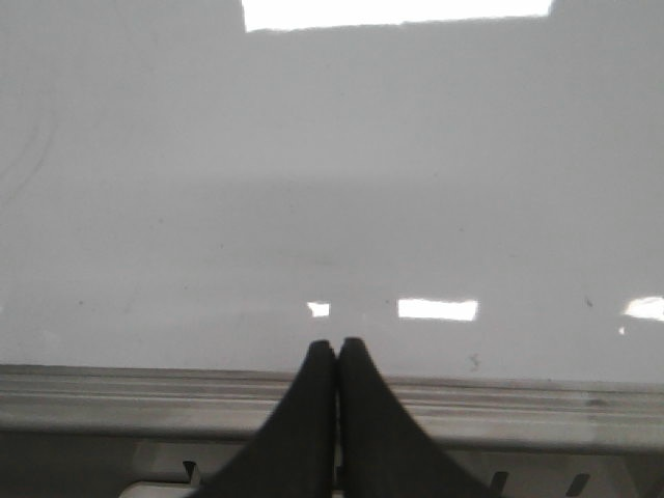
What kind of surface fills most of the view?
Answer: A smooth, shiny whitish-grey surface
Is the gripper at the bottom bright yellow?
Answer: No, the gripper at the bottom is dark, nearly black.
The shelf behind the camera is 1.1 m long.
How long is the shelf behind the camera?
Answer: The shelf behind the camera is 1.1 m long.
So how far away from us is the ledge at (x=519, y=399) in this picture?
Answer: About 0.162m from the camera.
dist the point at (x=219, y=408) to the ledge at (x=519, y=399)?
Answer: Looks like 0.095m.
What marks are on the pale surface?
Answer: It has small dark specks and a few faint scuffs.
how far is the point at (x=44, y=127) from the point at (x=501, y=384) in real life
Answer: The distance is about 0.174m.
